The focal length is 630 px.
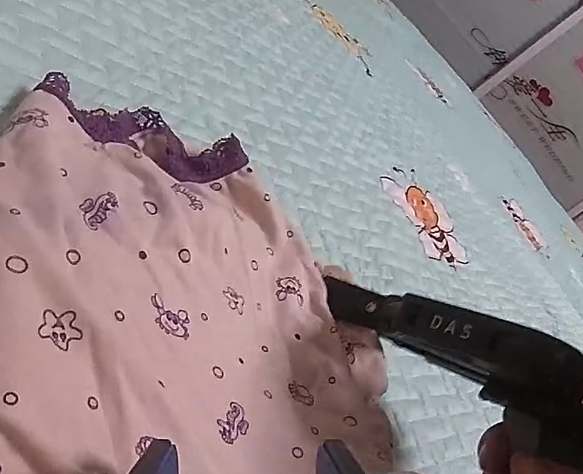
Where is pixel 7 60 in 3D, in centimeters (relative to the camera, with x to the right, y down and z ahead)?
(-13.2, -8.7, 26.6)

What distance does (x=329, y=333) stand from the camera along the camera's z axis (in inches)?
11.83

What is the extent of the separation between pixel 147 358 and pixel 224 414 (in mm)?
37

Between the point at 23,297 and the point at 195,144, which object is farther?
the point at 195,144

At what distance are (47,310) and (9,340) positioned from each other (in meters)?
0.02

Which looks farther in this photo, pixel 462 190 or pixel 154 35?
pixel 462 190

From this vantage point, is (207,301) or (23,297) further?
(207,301)

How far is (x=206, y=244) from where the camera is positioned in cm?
27.0

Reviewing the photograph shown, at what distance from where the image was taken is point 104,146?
271 mm

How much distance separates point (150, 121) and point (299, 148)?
6.57 inches

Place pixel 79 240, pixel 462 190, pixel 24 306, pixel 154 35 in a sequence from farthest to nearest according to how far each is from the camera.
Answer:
pixel 462 190
pixel 154 35
pixel 79 240
pixel 24 306

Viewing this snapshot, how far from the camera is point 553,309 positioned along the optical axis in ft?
2.75

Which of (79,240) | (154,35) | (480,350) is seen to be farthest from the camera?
(154,35)

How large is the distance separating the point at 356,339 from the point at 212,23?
0.30 metres

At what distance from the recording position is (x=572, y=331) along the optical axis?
2.824ft

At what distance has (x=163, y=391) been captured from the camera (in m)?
0.20

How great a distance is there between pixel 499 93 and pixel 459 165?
1695 millimetres

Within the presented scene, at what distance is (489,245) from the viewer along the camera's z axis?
0.73m

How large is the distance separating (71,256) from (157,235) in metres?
0.05

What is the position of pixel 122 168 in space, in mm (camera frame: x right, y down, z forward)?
(-72, -30, 261)

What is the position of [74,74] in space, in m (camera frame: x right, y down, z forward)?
(-0.110, -0.086, 0.301)

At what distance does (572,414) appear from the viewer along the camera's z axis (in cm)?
24.4

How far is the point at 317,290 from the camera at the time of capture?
315mm
